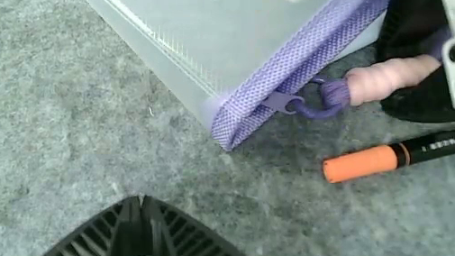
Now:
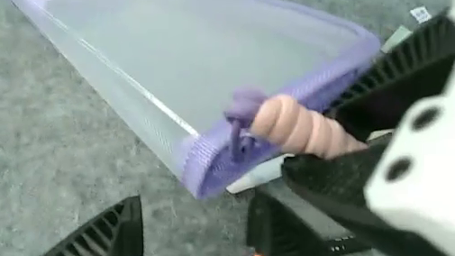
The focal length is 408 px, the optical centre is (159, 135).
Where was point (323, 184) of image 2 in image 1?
on the gripper
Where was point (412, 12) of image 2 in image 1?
out of view
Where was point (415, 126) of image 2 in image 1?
on the gripper
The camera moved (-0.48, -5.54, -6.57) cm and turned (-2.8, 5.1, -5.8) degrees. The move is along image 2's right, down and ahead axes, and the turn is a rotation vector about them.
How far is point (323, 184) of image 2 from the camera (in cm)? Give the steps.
Match in image 1: it moves with the camera, so can't triangulate
Estimated depth ≈ 11.1 cm
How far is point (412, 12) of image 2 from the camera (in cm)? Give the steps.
Match in image 1: out of view, so can't triangulate
Estimated depth ≈ 27.0 cm
